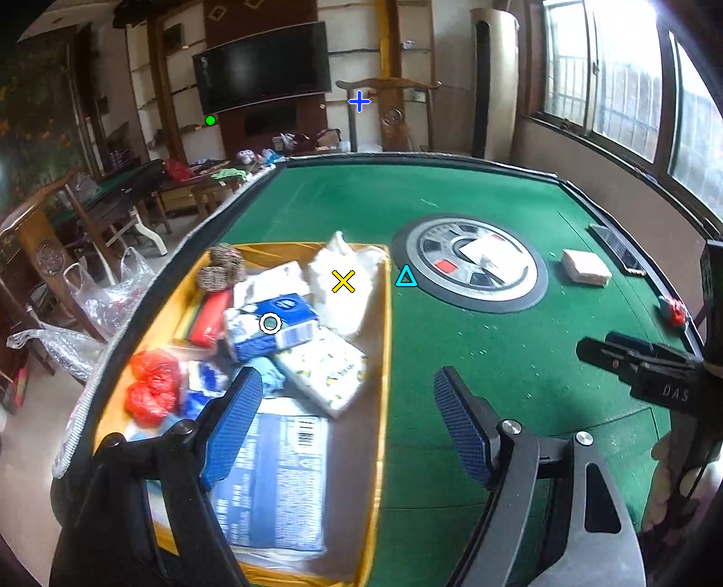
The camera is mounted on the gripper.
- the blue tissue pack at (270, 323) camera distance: 201 millimetres.
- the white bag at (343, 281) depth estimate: 253 millimetres.
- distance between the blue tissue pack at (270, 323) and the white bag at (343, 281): 81 millimetres.
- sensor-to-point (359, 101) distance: 1908 millimetres.
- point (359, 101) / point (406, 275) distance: 2264 millimetres.
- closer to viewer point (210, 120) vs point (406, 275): Point (406, 275).
